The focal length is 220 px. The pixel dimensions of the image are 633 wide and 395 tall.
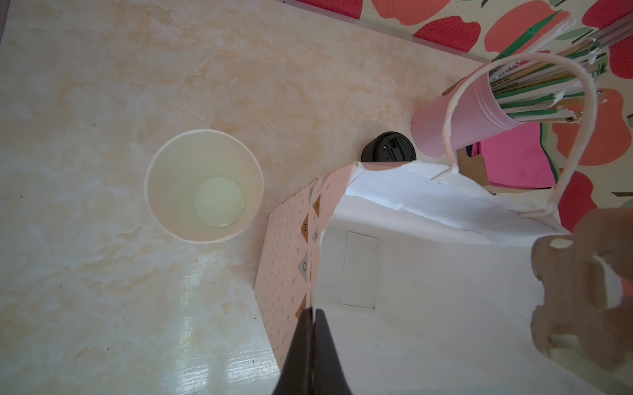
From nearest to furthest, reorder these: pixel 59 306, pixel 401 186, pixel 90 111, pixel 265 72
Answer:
1. pixel 401 186
2. pixel 59 306
3. pixel 90 111
4. pixel 265 72

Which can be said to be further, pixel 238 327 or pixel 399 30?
pixel 399 30

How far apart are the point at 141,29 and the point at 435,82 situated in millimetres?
569

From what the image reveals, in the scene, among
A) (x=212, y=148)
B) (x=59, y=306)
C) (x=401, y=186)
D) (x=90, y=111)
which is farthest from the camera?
(x=90, y=111)

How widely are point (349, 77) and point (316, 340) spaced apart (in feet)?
1.481

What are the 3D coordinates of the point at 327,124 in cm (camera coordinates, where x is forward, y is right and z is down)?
(40.4, 2.9, -11.8)

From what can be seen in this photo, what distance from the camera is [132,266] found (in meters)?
0.282

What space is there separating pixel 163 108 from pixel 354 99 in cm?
32.3

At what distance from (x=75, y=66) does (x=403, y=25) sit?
1.990ft

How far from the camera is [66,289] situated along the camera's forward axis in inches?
10.20

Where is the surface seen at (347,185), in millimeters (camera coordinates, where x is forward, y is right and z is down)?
(105, 17, -4)

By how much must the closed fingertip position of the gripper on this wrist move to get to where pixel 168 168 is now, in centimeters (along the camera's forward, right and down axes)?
(9.4, -12.2, -7.1)

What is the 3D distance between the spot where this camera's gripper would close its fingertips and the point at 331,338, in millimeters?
21

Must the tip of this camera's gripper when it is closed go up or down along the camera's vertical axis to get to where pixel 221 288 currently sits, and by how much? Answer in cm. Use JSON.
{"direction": "down", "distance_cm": 7.5}

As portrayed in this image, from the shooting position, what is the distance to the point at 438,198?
14.9 cm

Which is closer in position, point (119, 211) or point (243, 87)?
point (119, 211)

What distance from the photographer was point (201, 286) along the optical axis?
303mm

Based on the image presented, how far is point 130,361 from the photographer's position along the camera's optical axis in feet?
0.877

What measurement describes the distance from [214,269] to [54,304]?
0.170 meters

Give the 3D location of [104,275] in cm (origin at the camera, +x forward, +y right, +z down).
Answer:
(27.2, -25.6, 9.5)

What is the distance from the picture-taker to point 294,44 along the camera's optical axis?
0.409m

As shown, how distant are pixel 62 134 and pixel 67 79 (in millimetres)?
72

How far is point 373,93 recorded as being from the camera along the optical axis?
44.8 cm

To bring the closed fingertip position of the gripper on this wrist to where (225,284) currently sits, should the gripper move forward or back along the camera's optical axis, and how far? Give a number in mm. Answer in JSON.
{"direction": "forward", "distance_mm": 217}

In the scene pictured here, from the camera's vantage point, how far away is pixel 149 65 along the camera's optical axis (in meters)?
0.327

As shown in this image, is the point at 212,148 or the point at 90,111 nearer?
the point at 212,148

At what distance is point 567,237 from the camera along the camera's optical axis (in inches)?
5.40
